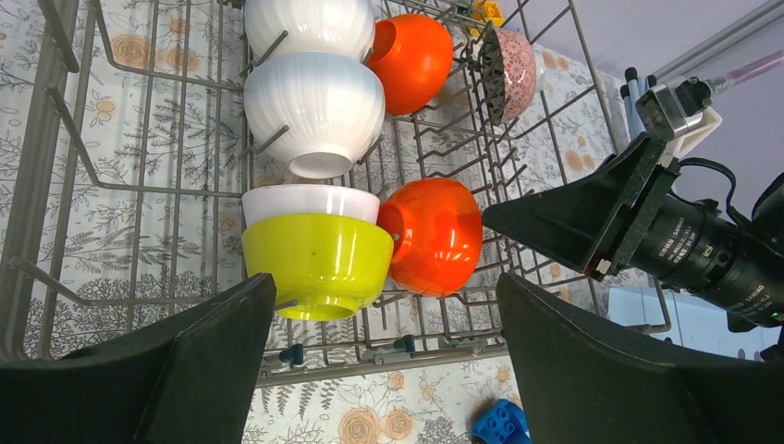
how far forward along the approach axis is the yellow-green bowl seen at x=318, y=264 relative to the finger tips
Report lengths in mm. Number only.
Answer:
61
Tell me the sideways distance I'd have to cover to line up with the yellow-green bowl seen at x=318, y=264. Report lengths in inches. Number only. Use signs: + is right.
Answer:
-1.8
